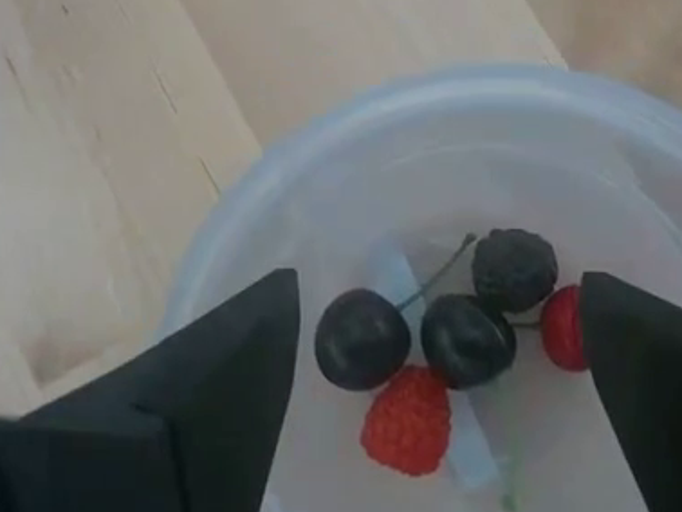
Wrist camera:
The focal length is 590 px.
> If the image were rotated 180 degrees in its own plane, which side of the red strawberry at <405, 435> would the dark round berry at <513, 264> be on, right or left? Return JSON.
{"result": "left"}
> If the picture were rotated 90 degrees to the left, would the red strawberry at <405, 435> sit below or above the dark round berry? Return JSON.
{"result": "below"}
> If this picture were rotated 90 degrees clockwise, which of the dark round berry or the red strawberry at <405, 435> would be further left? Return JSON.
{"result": "the red strawberry"}
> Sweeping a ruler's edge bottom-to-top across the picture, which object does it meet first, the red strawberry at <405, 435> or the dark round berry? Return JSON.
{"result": "the red strawberry"}
